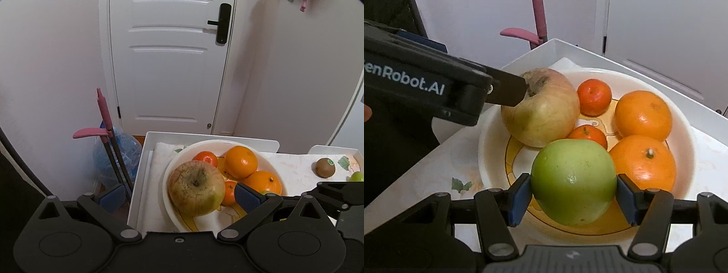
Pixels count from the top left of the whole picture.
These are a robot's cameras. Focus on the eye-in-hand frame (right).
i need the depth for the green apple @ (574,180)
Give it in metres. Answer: 0.116 metres
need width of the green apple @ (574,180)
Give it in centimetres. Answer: 4.5 centimetres
